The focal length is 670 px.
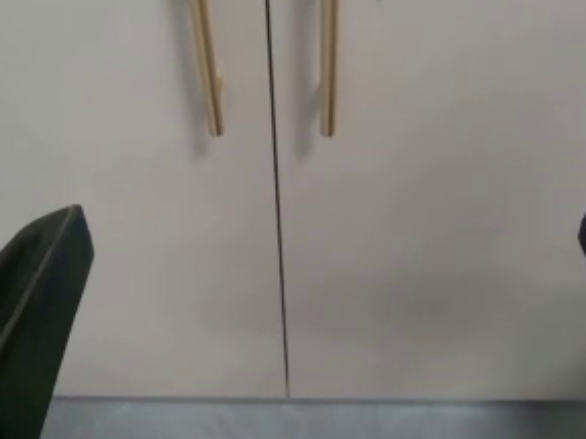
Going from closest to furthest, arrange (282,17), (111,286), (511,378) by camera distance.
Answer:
1. (282,17)
2. (111,286)
3. (511,378)

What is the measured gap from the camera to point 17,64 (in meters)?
0.433

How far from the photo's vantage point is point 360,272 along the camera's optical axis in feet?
1.954

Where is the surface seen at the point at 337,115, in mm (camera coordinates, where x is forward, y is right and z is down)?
(463, 30, -72)

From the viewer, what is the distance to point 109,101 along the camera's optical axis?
454mm

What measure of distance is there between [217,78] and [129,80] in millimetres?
59

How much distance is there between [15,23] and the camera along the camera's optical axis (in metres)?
0.410

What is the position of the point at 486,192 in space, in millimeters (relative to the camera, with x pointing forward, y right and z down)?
(521, 151, -21)

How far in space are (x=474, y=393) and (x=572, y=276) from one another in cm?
23.0

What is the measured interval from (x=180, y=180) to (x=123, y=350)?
10.54 inches

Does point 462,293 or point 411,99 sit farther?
point 462,293

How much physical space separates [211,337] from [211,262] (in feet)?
0.412

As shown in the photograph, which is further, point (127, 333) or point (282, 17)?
point (127, 333)

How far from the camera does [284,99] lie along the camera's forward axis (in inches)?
17.80

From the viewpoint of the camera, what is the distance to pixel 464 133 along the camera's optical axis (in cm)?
47.7

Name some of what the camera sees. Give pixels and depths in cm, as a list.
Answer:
- cabinet doors (458, 143): 48.3 cm

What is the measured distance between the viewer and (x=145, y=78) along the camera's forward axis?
0.440 m

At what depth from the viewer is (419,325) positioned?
26.12 inches
